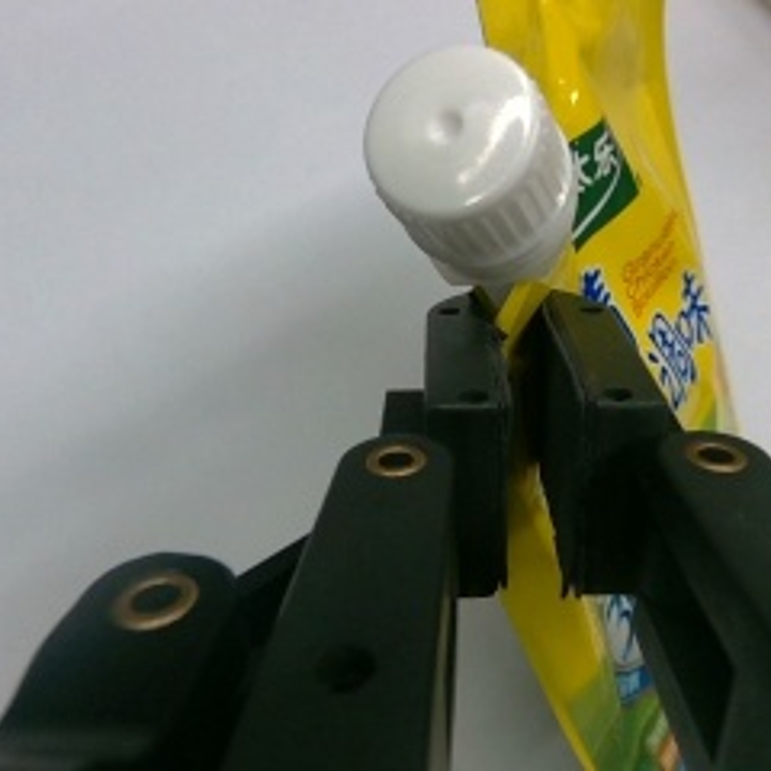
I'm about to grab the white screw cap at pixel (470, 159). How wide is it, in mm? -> Somewhere near 24 mm.
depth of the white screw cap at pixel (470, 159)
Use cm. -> Around 9.0 cm.
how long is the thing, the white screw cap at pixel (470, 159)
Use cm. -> I'd say 3.5 cm.
